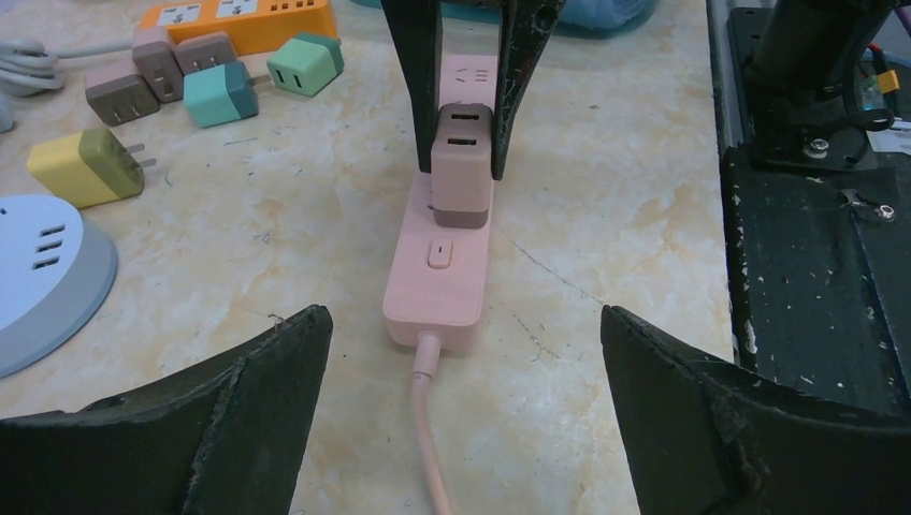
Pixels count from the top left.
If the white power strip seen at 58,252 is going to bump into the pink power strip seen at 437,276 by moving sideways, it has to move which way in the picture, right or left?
right
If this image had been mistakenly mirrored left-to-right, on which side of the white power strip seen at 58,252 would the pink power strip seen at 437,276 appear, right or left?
left
